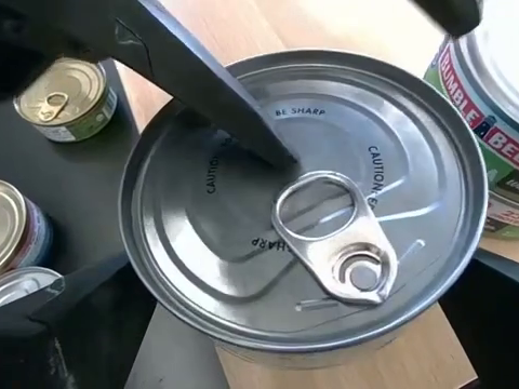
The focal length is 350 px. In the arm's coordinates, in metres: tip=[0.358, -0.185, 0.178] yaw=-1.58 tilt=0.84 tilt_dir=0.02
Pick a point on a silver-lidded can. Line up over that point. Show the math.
Silver-lidded can: at (298, 217)
Spot straight below the gripper: (303, 254)
Offset right in the image ≈ -0.002 m
Offset up in the image ≈ 0.003 m
Image right, in the arm's axes = (cos(yaw), sin(yaw)) = (cos(-1.58), sin(-1.58)) = (-0.009, -1.000)
Image up, in the arm's axes = (-sin(yaw), cos(yaw)) = (1.000, -0.009)
Move = offset right × image right + offset up × image up = -0.002 × (-0.009, -1.000) + 0.003 × (1.000, -0.009) = (0.003, 0.002) m
New position = tip + move = (0.358, -0.185) + (0.003, 0.002) = (0.361, -0.183) m
Distance to move = √(0.003² + 0.002²) = 0.004 m
Lined up already (within 0.02 m)? 0.004 < 0.02, so yes
